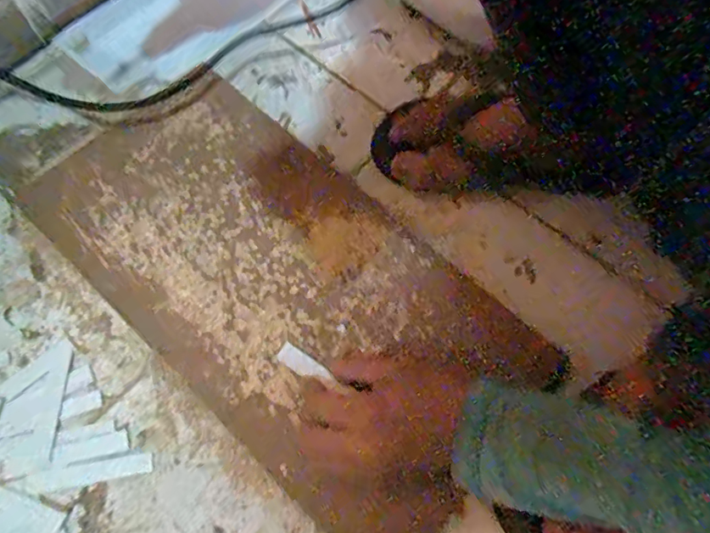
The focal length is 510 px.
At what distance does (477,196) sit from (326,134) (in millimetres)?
152

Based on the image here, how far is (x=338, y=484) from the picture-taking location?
1.148 ft

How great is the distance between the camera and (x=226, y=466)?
0.36 metres

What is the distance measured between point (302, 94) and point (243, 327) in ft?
0.79

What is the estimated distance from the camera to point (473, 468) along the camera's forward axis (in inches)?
13.43

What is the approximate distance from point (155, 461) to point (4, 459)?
0.333ft

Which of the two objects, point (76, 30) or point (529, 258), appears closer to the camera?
point (529, 258)

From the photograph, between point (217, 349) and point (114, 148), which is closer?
point (217, 349)

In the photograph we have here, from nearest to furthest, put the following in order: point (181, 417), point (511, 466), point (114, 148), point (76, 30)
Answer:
point (511, 466)
point (181, 417)
point (114, 148)
point (76, 30)

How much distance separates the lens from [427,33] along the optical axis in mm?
512

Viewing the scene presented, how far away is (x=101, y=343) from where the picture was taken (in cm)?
38.5

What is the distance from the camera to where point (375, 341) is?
37.8 centimetres

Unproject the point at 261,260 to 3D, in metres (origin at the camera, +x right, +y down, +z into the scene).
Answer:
(-0.075, -0.004, 0.403)

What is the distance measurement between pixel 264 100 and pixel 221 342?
24.5 centimetres

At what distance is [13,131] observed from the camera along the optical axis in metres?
0.46

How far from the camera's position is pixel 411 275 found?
0.40 m

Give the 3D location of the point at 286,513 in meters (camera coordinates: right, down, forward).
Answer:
(-0.048, 0.170, 0.349)

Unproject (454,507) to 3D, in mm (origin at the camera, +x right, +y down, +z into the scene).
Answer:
(66, 161, 338)

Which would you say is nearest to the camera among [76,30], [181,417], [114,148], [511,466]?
[511,466]

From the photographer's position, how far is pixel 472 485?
340 millimetres

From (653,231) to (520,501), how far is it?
20.6cm

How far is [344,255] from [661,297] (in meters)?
0.22

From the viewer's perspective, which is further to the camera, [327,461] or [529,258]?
[529,258]
